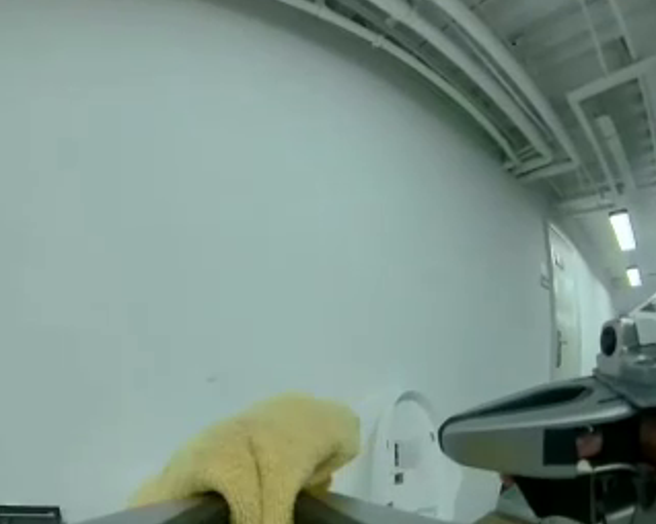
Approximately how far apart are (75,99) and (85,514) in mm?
1111

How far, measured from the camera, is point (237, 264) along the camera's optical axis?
2.766 ft

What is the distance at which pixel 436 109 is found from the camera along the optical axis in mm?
1790

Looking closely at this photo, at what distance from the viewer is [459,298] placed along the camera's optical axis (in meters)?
1.500

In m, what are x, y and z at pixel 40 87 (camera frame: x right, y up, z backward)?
(-0.736, 0.544, -0.607)

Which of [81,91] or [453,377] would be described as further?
[453,377]

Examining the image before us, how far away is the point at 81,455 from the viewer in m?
0.472

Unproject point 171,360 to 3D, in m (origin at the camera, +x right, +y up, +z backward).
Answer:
(-0.382, -0.236, -0.669)

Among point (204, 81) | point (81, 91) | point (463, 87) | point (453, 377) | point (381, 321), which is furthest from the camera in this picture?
point (463, 87)

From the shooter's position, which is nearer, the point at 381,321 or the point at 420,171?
the point at 381,321

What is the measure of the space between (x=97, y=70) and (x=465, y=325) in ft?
5.786

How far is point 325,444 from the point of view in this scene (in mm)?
102

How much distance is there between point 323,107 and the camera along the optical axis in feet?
3.974

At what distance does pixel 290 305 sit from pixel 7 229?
2.583 ft

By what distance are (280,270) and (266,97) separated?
2.032 ft

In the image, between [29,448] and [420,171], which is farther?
[420,171]

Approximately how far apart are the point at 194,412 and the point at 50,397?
359mm

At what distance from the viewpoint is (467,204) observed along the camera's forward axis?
1.741m

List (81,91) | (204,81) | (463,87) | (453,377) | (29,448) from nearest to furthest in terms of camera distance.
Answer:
(29,448)
(81,91)
(204,81)
(453,377)
(463,87)

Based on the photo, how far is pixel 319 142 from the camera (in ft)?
3.760

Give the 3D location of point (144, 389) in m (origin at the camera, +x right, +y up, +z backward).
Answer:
(-0.434, -0.296, -0.610)

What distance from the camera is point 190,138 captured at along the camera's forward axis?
0.844 m

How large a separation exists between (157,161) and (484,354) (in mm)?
1707
